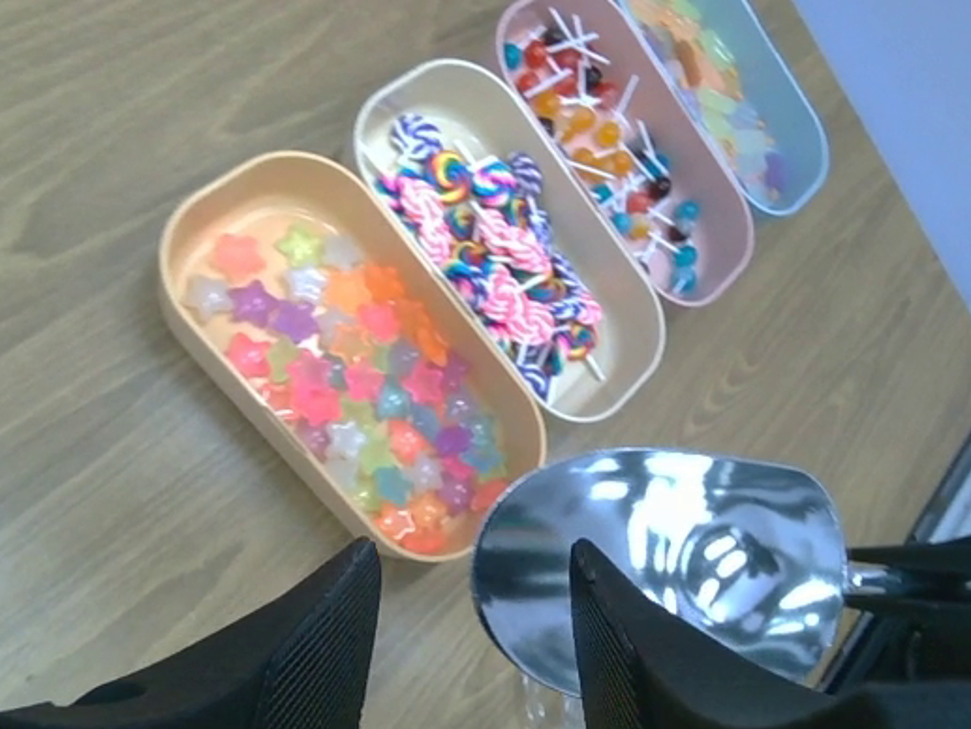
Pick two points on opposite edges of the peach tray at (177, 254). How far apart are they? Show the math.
True size ≈ 10.7 cm
Edge pixels: (262, 433), (439, 279)
Size in pixels = √((439 − 262)² + (433 − 279)²) = 235 px
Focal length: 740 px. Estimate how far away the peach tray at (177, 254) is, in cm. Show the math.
Depth = focal length × true size / size in pixels = 740 × 10.7 / 235 = 33.7 cm
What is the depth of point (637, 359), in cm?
40.8
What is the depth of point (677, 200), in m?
0.460
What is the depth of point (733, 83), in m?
0.492
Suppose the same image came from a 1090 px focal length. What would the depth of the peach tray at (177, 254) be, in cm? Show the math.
Depth = focal length × true size / size in pixels = 1090 × 10.7 / 235 = 49.6 cm
